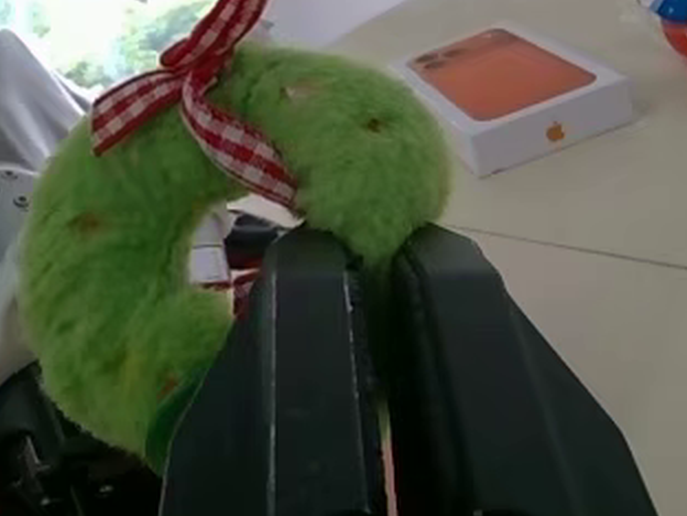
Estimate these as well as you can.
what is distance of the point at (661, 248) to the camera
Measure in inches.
14.9in

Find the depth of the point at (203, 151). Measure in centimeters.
10.6cm

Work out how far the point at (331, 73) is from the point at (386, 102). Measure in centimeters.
0.8cm

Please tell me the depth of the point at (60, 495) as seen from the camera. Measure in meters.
0.217m

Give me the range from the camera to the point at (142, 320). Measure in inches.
4.4in

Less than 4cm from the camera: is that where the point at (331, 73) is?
no

